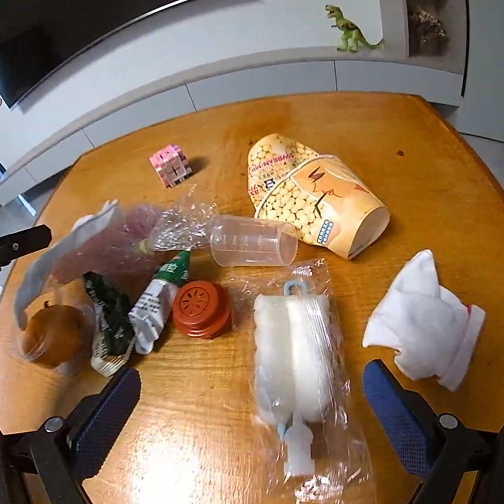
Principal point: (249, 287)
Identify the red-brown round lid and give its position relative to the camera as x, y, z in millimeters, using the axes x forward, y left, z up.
(173, 32, -13)

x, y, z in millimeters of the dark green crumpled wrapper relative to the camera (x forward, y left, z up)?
(186, 108, -22)

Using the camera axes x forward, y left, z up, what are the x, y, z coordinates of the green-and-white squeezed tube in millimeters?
(179, 64, -7)

